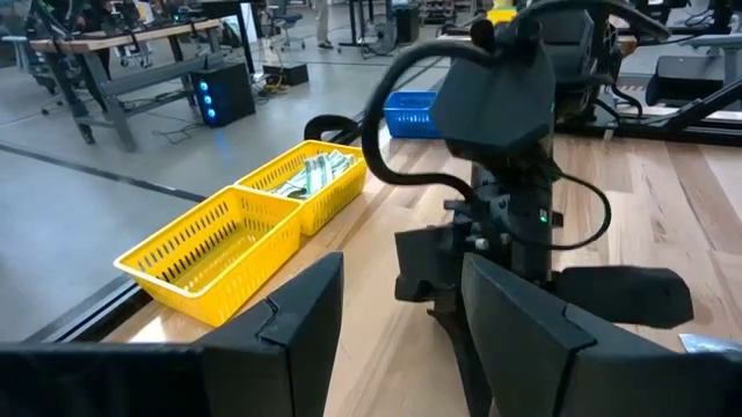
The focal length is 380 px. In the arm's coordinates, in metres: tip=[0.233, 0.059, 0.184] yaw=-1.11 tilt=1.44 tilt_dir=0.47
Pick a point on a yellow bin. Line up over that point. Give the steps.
Yellow bin: pixel (202, 265)
Where the gripper would land: below the picture
Error right in the picture ~ -0.206 m
Error up in the picture ~ 0.250 m
Picture right, in the arm's axes = (cos(yaw), sin(yaw)) = (cos(-1.11), sin(-1.11)) = (0.445, -0.896)
Picture up, in the arm's axes = (-sin(yaw), cos(yaw)) = (0.896, 0.445)
Move = error right * picture right + error up * picture up = -0.206 * (0.445, -0.896) + 0.250 * (0.896, 0.445) = (0.132, 0.296) m
Goal = tip + move = (0.233, 0.059) + (0.132, 0.296) = (0.365, 0.355) m
Length of the move = sqrt(0.132**2 + 0.296**2) = 0.324 m
Already lined up (within 0.02 m)? 0.324 >= 0.02, so no
